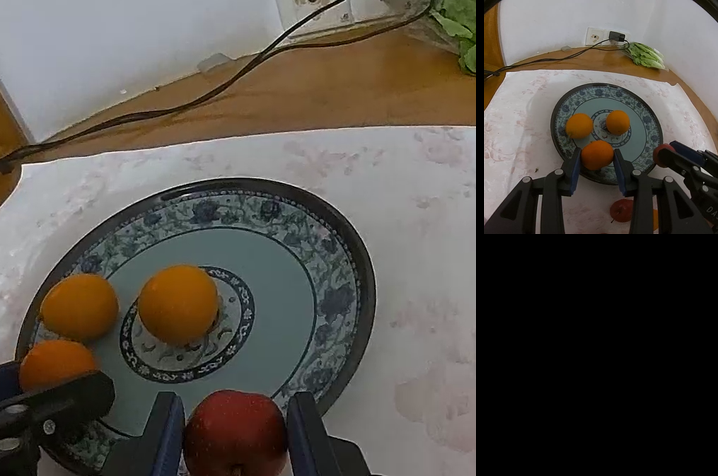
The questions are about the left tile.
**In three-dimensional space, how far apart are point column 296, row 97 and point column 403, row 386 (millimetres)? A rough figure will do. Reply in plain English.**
Straight-line distance, point column 296, row 97 to point column 403, row 386: 283 millimetres.

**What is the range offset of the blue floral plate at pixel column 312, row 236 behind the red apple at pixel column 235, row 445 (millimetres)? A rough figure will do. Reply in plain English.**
The distance from the camera to the blue floral plate at pixel column 312, row 236 exceeds that to the red apple at pixel column 235, row 445 by 110 millimetres.

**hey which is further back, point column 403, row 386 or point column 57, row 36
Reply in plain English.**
In this photo, of point column 403, row 386 and point column 57, row 36, the more distant one is point column 57, row 36.

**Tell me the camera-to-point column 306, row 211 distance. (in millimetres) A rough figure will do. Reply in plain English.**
From the lens, point column 306, row 211 is about 222 millimetres away.

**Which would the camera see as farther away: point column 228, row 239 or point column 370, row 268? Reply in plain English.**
Ranking point column 228, row 239 and point column 370, row 268 by depth, the farther comes out as point column 228, row 239.

